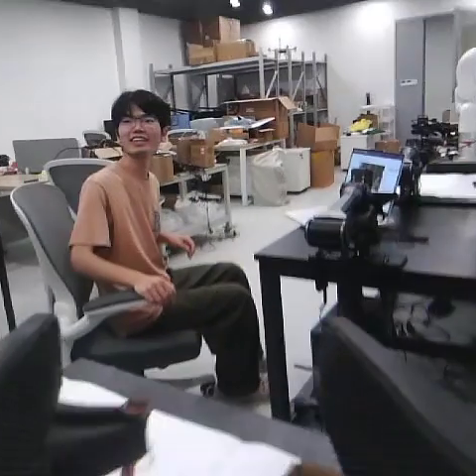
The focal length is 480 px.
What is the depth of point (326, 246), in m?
1.144
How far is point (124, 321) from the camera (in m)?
1.677
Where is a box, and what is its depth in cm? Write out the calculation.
Pixel: (244, 49)
Edge pixels: (215, 53), (255, 47)
Size in pixels = sqrt((255 - 215)^2 + (53 - 47)^2) = 40 px
Real size: about 52.1 cm
Depth = focal length * real size / size in pixels = 480 * 52.1 / 40 = 625.2 cm
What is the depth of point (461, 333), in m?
2.268
